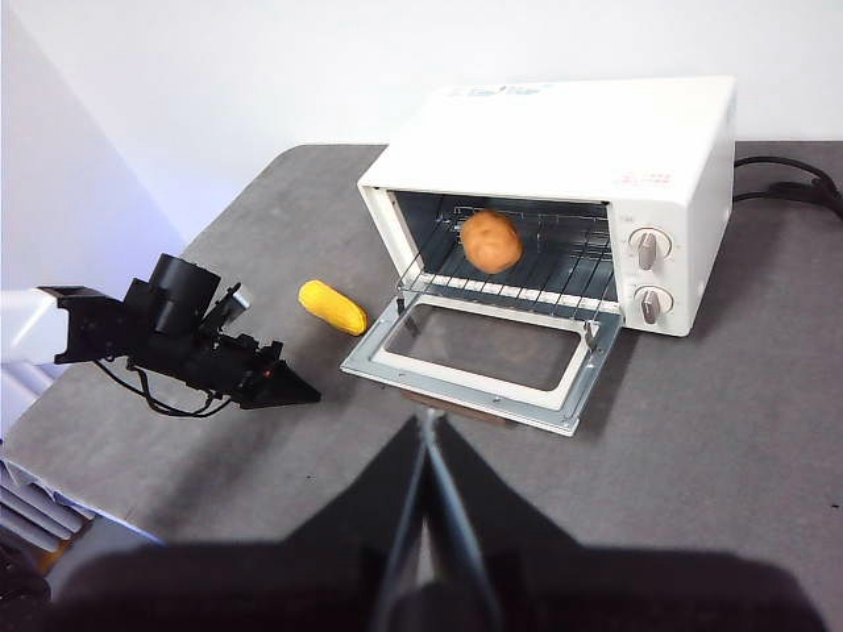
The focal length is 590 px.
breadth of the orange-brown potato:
0.060 m
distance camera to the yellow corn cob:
0.819 m
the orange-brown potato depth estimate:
0.646 m
